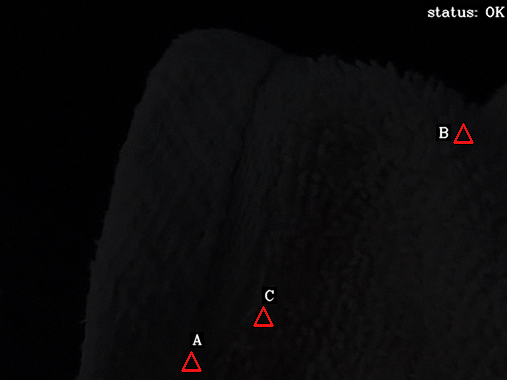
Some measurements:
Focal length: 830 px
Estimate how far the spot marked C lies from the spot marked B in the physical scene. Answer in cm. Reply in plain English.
Straight-line distance, the spot marked B to the spot marked C: 4.8 centimetres.
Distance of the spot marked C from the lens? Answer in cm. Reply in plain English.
In camera coordinates, the spot marked C has a depth of 14.1 centimetres.
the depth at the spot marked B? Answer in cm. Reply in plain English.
The spot marked B sits 14.2 centimetres from the camera.
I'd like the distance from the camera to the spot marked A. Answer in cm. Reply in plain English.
The spot marked A appears at a camera distance of 14.0 centimetres.
